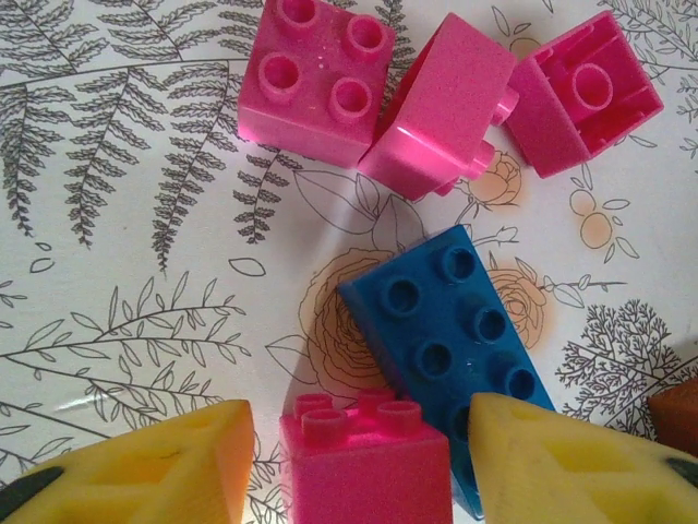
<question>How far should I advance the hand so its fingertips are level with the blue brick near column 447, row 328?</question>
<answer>1.4 cm.</answer>
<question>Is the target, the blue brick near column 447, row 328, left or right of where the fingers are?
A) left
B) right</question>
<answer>B</answer>
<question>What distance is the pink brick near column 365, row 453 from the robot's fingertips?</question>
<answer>1.3 cm.</answer>
